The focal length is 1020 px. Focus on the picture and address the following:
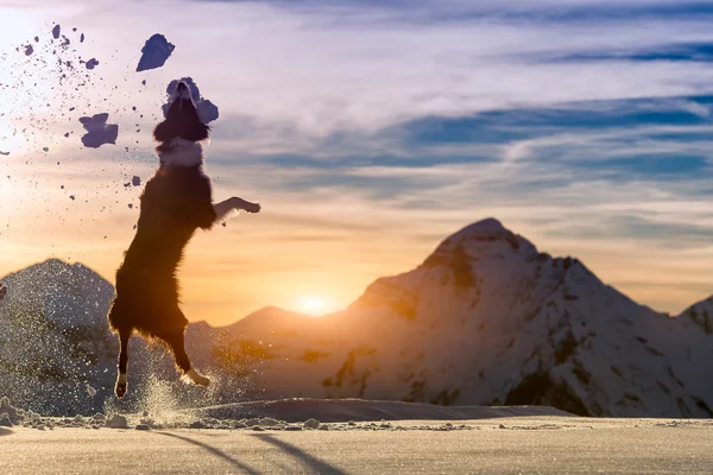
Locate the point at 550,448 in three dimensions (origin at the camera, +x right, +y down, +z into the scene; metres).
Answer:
(1.38, 1.50, 7.27)

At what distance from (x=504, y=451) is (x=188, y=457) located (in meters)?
2.16

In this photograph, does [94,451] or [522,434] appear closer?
[94,451]

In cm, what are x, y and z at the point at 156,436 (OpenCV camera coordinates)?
(-161, 160, 819)

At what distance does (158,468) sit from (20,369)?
19.8ft

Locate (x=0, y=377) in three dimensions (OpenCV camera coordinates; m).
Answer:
(-4.60, 1.81, 13.20)

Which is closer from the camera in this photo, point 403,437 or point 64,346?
point 403,437

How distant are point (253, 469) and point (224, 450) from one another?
2.63 ft

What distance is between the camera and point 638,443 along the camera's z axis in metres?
7.88

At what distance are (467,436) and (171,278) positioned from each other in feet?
9.09

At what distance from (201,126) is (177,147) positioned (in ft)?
0.79

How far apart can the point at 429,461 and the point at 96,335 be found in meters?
18.1

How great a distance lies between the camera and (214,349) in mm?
12102

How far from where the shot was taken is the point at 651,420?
13672mm

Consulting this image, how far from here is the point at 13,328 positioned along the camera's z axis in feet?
39.3

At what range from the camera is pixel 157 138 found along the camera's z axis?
776 cm

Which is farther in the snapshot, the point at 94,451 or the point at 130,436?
the point at 130,436

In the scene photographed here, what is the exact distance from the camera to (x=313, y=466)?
642 cm

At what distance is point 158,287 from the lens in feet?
26.3

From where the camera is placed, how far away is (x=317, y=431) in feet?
30.7

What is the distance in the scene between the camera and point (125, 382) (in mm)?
7809

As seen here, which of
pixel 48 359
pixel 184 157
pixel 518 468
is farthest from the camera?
pixel 48 359

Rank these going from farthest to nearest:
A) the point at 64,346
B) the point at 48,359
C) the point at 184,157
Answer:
the point at 64,346 → the point at 48,359 → the point at 184,157
